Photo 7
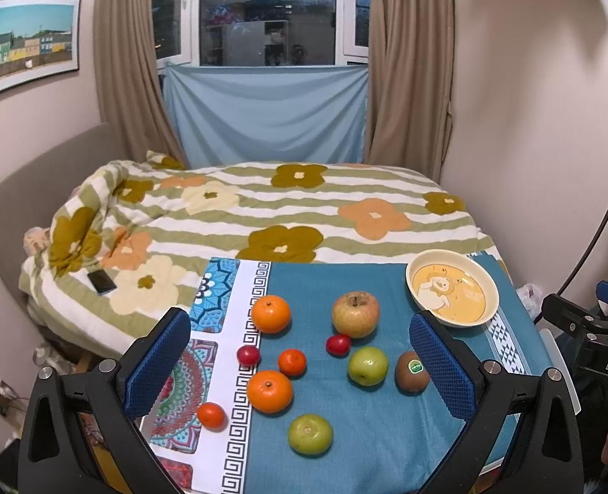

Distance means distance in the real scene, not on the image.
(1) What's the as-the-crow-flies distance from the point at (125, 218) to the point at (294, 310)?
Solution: Between the point at (125, 218) and the point at (294, 310), the distance is 897 millimeters.
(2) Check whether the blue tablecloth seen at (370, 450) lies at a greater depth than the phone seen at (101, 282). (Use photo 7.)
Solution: Nope.
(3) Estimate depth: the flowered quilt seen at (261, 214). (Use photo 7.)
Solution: The flowered quilt seen at (261, 214) lies at roughly 1023 millimeters from the camera.
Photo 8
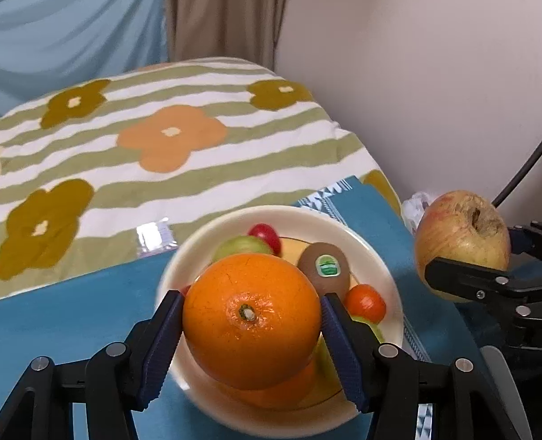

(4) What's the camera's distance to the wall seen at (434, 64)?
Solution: The range from the camera to the wall seen at (434, 64) is 580 millimeters.
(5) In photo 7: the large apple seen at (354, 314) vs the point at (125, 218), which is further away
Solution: When the large apple seen at (354, 314) and the point at (125, 218) are compared by camera distance, the farther is the point at (125, 218).
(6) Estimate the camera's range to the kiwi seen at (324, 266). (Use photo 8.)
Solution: The kiwi seen at (324, 266) lies at roughly 218 millimeters from the camera.
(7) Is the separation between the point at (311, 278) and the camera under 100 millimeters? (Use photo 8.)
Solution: Nope.
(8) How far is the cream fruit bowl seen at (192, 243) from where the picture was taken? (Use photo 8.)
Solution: The camera sees the cream fruit bowl seen at (192, 243) at a depth of 227 millimeters.
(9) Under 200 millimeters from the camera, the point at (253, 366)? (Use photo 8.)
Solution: Yep.
